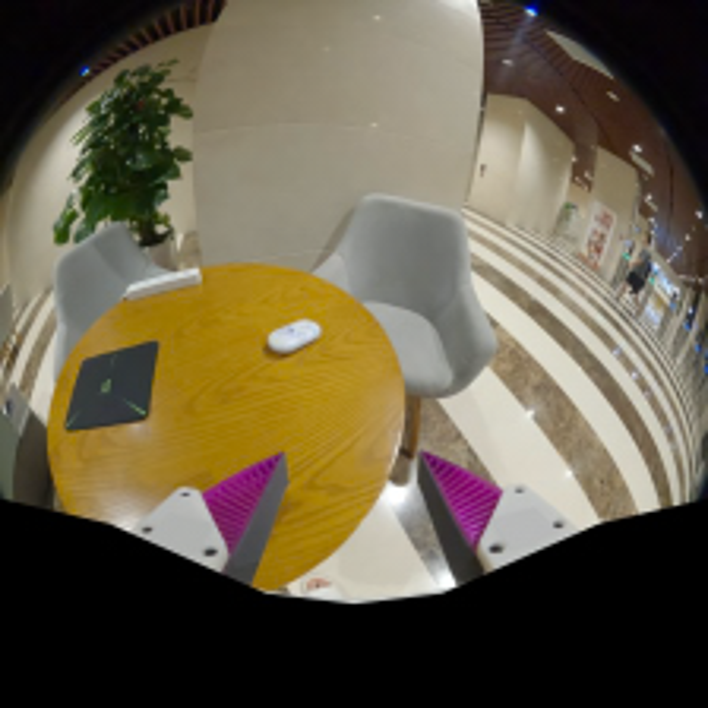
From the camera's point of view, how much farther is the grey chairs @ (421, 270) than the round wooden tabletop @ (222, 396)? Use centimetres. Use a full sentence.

The difference in camera distance, the grey chairs @ (421, 270) minus the round wooden tabletop @ (222, 396), is 75 cm.

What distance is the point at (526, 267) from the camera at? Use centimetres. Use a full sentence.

The depth at the point at (526, 267) is 348 cm.

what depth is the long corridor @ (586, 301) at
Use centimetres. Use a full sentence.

Along the camera's viewing axis, the long corridor @ (586, 301) is 309 cm out.

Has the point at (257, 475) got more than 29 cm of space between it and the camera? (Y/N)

N

